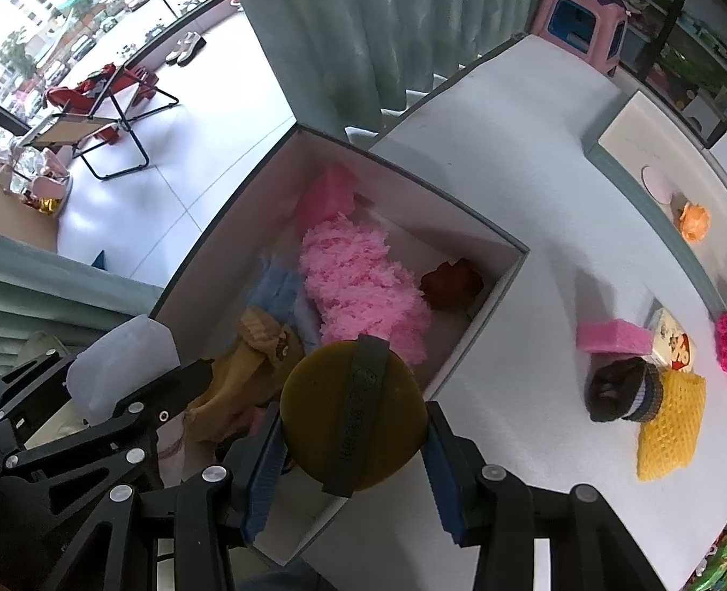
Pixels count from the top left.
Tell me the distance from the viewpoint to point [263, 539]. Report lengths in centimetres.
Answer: About 18.0 centimetres from the camera.
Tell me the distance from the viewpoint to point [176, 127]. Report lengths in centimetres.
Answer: About 113.9 centimetres from the camera.
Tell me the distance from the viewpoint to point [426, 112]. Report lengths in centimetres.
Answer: About 32.8 centimetres from the camera.
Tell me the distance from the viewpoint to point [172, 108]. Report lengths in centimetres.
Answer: About 118.7 centimetres from the camera.
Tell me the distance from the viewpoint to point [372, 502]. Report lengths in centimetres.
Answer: About 24.8 centimetres from the camera.
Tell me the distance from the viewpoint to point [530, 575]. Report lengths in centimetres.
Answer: About 3.6 centimetres from the camera.
